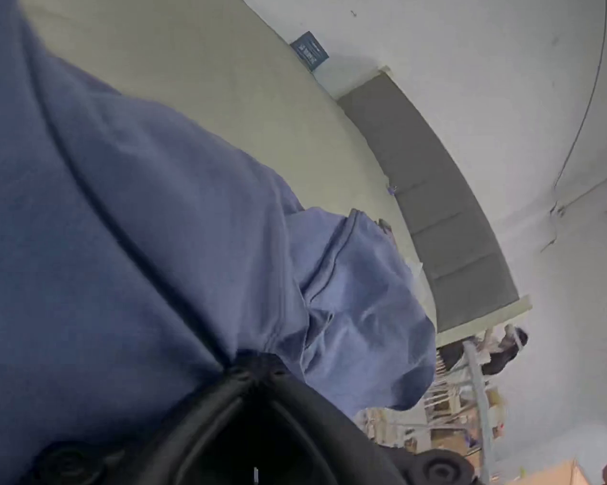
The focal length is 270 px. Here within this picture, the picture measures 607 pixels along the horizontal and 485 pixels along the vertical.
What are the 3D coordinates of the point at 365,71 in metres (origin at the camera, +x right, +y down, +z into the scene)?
(0.345, -0.867, 1.202)

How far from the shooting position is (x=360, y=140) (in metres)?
0.926

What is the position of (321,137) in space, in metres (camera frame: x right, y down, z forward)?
(0.034, -0.182, 0.451)

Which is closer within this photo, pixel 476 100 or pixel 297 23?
pixel 297 23

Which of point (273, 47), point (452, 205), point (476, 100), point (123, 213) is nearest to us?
point (123, 213)

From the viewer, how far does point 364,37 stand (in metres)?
1.028

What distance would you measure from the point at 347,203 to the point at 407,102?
92.8cm

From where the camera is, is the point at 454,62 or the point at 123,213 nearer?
the point at 123,213

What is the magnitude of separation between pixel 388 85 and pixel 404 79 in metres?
0.307

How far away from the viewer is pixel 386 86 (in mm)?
1110

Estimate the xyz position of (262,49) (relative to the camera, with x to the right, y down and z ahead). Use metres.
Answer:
(-0.065, -0.366, 0.427)

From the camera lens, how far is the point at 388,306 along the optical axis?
201 millimetres

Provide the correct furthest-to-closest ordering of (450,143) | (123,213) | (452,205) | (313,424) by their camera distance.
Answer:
(450,143)
(452,205)
(123,213)
(313,424)

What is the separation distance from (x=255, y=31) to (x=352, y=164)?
0.382 metres

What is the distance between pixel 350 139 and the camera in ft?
2.555

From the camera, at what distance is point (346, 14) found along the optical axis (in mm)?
908

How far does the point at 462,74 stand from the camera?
131.1cm

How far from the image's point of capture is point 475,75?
1.321 meters

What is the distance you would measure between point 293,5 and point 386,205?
0.887 m

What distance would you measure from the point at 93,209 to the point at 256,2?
1.155m

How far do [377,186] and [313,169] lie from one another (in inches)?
19.76

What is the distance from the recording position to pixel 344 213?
14.11 inches

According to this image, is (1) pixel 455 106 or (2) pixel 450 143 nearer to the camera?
(1) pixel 455 106
